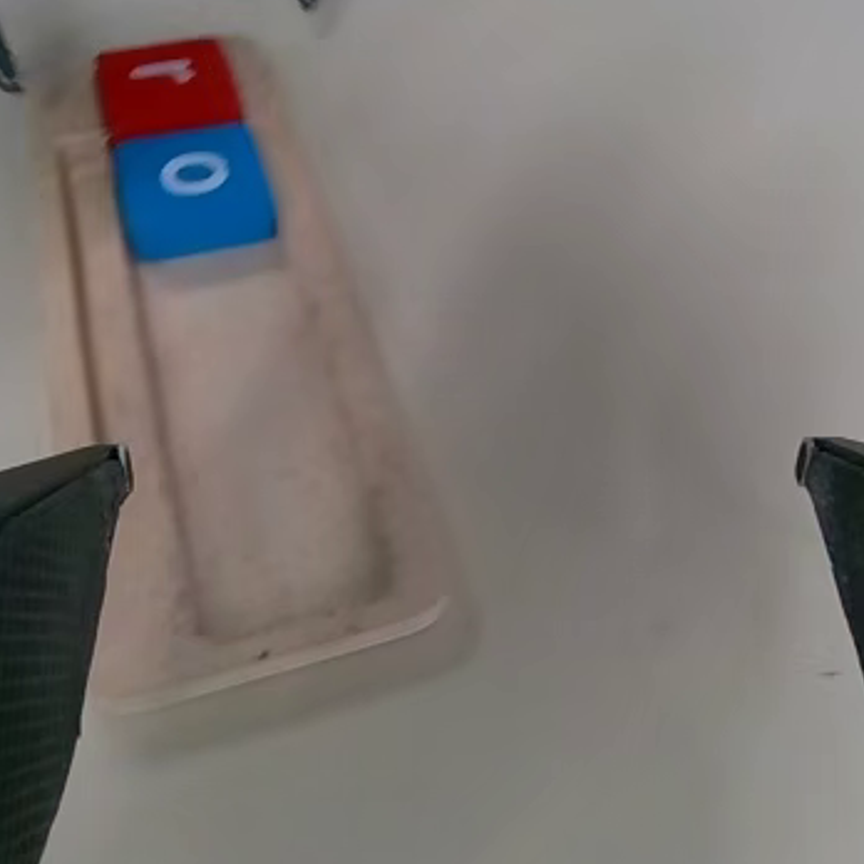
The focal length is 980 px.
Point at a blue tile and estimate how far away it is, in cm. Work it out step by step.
Location: (192, 187)
Edge pixels: (121, 204), (265, 177)
Apparent span = √((265 − 121)² + (204 − 177)²) = 147 px
Physical span ≈ 3.1 cm
Distance = focal length × physical span / apparent span = 980 × 3.1 / 147 = 20.7 cm
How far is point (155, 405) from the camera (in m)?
0.195
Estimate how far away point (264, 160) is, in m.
0.238
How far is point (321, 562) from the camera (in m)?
0.180
